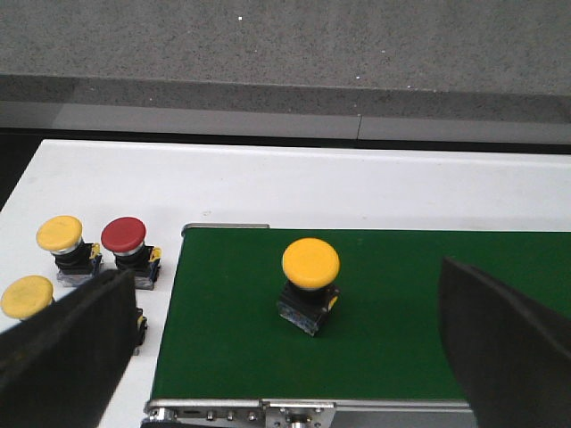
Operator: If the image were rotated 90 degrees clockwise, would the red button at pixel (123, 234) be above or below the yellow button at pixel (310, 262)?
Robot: Above.
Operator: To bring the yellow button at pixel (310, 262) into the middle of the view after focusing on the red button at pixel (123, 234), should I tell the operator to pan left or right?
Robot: Right.
